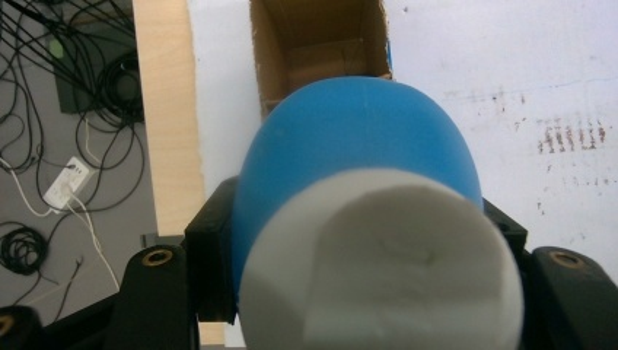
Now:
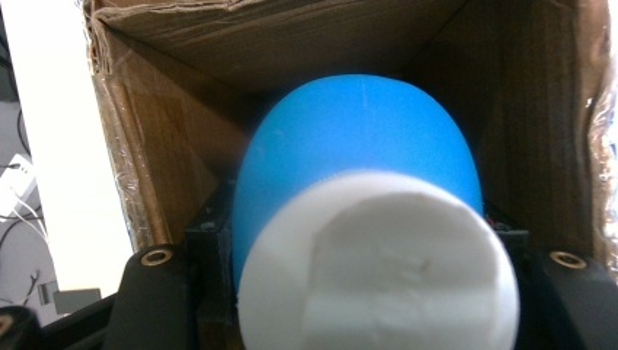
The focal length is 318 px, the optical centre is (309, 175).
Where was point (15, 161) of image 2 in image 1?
[71, 162]
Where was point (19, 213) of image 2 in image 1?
[71, 206]
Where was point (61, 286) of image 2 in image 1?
[161, 233]
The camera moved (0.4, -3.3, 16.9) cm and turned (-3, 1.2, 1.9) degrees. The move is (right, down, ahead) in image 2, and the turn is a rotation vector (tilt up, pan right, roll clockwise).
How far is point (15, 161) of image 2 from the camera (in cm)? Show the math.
Match in image 1: (71, 162)
Lens distortion: small
With the camera's turn undone = (71, 162) rotated by (3, -1.2, -1.9) degrees = (59, 153)
Parallax in x = 59 − 15 = 44 px
Pixels from centre = 59 − 309 = -250 px
Depth = (focal length × move right − pixels from centre × move ahead) / parallax = (318 × 0.4 − (-250) × 16.9) / 44 = (127.2 − (-4225)) / 44 = 4352.2 / 44 = 98.9 cm
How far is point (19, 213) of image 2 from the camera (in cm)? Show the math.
Match in image 1: (71, 206)
Lens distortion: small
With the camera's turn undone = (71, 206) rotated by (3, -1.2, -1.9) degrees = (62, 198)
Parallax in x = 62 − 19 = 43 px
Pixels from centre = 62 − 309 = -247 px
Depth = (focal length × move right − pixels from centre × move ahead) / parallax = (318 × 0.4 − (-247) × 16.9) / 43 = (127.2 − (-4174.3)) / 43 = 4301.5 / 43 = 100.0 cm
